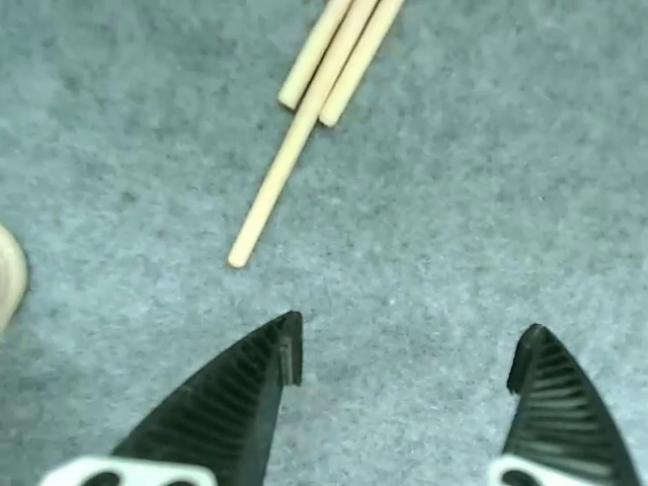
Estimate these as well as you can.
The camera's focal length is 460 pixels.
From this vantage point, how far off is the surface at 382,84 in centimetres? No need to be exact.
About 16 cm.
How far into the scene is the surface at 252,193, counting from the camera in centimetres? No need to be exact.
I'd say 16 cm.
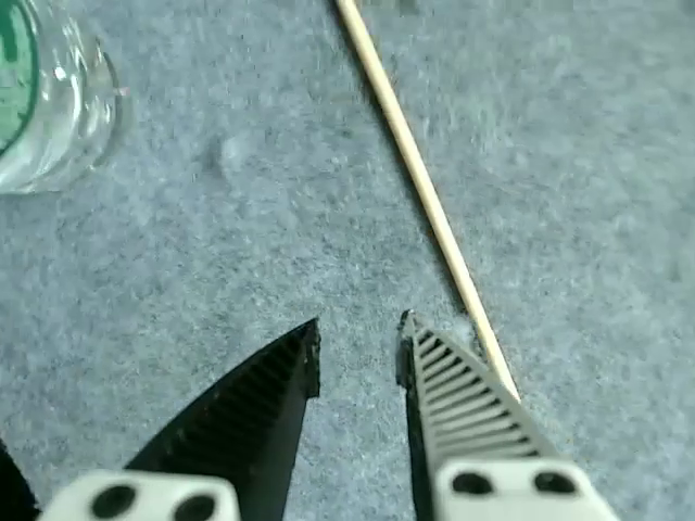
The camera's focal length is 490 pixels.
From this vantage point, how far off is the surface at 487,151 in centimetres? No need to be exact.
About 18 cm.
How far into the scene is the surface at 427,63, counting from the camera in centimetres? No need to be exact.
I'd say 18 cm.
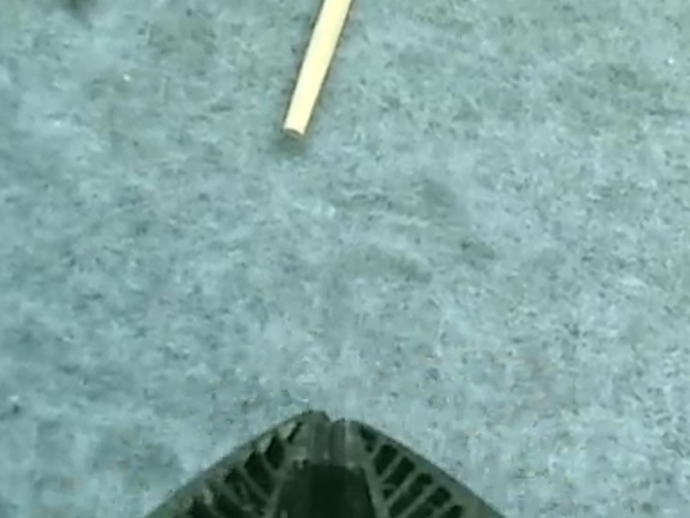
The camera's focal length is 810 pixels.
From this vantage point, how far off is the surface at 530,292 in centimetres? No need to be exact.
About 21 cm.
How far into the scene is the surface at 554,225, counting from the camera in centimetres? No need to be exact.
I'd say 22 cm.
